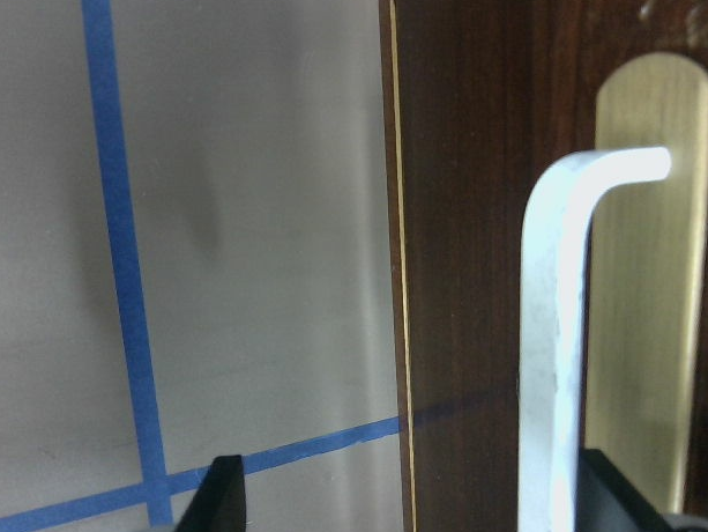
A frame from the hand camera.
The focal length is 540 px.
The spot at (x=31, y=518) has a depth from the camera of 22 cm.
A string stretched from the spot at (x=691, y=296) to the spot at (x=531, y=394) would measure 4 cm.
From the viewpoint of this photo, the cream handle seen at (x=552, y=338) is 12 cm away.
The spot at (x=531, y=394) sits 13 cm from the camera.
